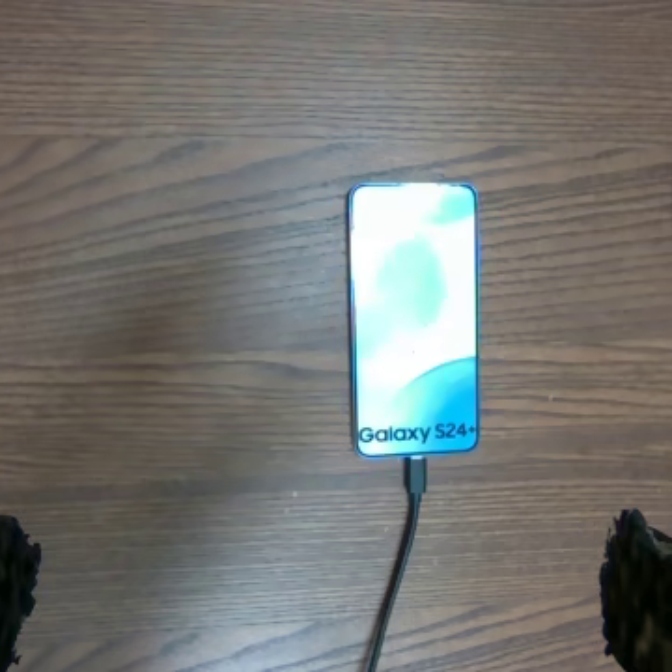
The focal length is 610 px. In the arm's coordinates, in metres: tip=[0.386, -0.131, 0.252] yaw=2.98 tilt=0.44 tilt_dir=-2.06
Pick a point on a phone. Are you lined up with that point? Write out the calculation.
Phone: pixel (413, 221)
Where the gripper would land: (257, 378)
Offset right in the picture: about 0.087 m
Offset up in the picture: about 0.091 m
Picture right, in the arm's axes = (cos(yaw), sin(yaw)) = (cos(2.98), sin(2.98)) = (-0.987, 0.161)
Picture up, in the arm's axes = (-sin(yaw), cos(yaw)) = (-0.161, -0.987)
Move = offset right * picture right + offset up * picture up = 0.087 * (-0.987, 0.161) + 0.091 * (-0.161, -0.987) = (-0.101, -0.076) m
New position = tip + move = (0.386, -0.131) + (-0.101, -0.076) = (0.285, -0.207) m
Distance to move = sqrt((-0.101)^2 + (-0.076)^2) = 0.126 m
Lined up (within 0.02 m)? 0.126 >= 0.02, so no
